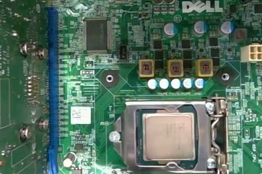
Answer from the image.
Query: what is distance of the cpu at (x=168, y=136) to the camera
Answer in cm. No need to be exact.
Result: 17 centimetres
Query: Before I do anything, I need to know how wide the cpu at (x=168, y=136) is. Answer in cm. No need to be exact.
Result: 3 centimetres
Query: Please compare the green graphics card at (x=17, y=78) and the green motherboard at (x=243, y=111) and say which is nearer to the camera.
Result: The green graphics card
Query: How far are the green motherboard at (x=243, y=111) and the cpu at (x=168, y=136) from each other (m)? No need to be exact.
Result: 0.05 metres
